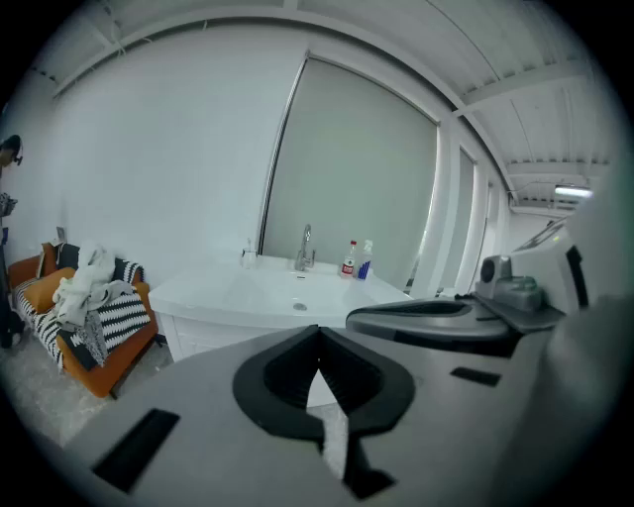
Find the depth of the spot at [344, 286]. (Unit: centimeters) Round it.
It's about 83 cm away.
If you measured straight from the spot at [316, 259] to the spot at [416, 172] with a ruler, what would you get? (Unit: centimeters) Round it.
~128 cm
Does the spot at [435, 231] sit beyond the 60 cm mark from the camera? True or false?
true
